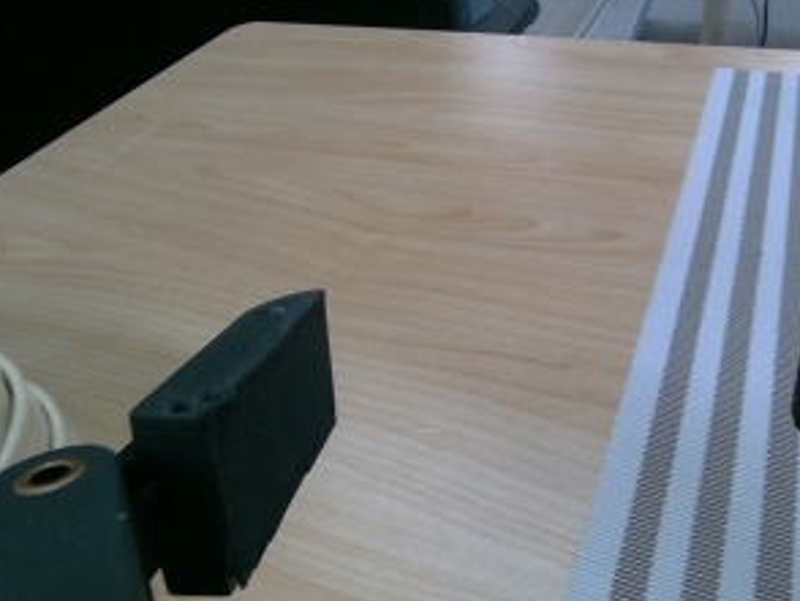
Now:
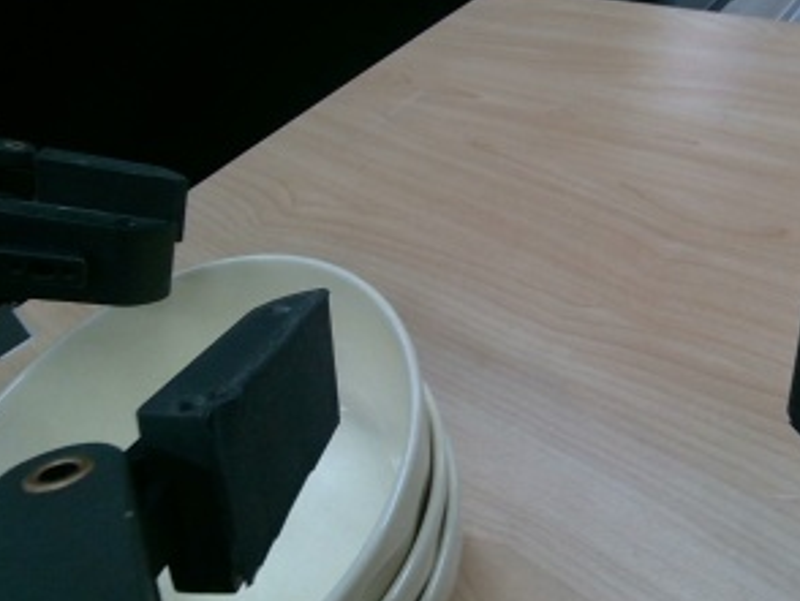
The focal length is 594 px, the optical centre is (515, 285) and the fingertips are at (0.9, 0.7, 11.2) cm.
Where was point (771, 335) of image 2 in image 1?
[444, 299]
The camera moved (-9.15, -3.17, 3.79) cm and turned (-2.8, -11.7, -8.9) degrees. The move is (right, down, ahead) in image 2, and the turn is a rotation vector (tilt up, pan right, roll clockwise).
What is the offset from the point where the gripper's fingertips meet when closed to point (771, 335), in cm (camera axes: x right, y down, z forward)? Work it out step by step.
In image 1: (444, 299)
Lens distortion: small
Corrected for the turn = (444, 299) rotated by (2.8, 11.7, 8.9) degrees = (566, 268)
Disparity in x = 566 − 771 = -205 px
Pixels from centre = 566 − 515 = 51 px
Depth = (focal length × move right − pixels from centre × move ahead) ÷ disparity = (594 × (-9.15) − 51 × 3.79) ÷ (-205) = (-5435.1 − 193.29) ÷ (-205) = -5628.39 ÷ (-205) = 27.5 cm
Right of the camera = (x − centre x) × depth ÷ focal length = (771 − 515) × 27.5 ÷ 594 = 11.9 cm
Down from the camera = (y − centre y) × depth ÷ focal length = (335 − 285) × 27.5 ÷ 594 = 2.3 cm
From the fingertips = (right, down, depth) − fingertips = (11.9, 2.3, 27.5) − (0.9, 0.7, 11.2) = (11.0, 1.6, 16.3) cm
Between the fingers? no
